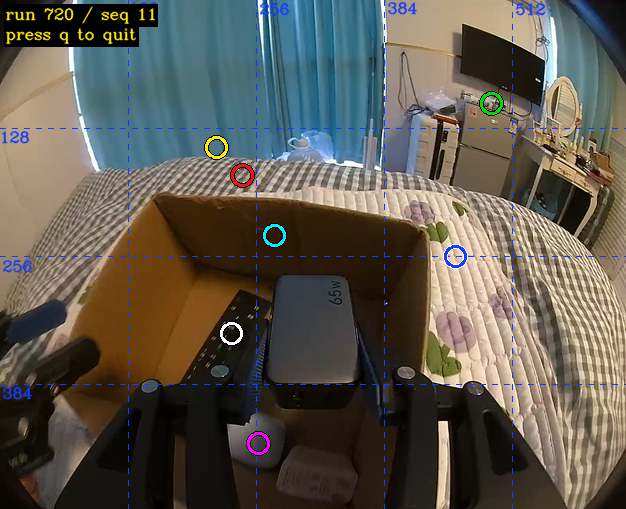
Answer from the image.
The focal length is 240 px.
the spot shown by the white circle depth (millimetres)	197
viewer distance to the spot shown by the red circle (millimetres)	399
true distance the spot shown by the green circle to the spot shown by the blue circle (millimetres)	1579
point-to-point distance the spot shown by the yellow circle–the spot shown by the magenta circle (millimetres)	1496
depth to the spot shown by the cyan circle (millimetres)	176
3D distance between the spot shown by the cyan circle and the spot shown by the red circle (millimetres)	279
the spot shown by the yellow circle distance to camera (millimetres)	1256
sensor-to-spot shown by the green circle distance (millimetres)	964
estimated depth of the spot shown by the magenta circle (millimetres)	139
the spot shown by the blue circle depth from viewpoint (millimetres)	244
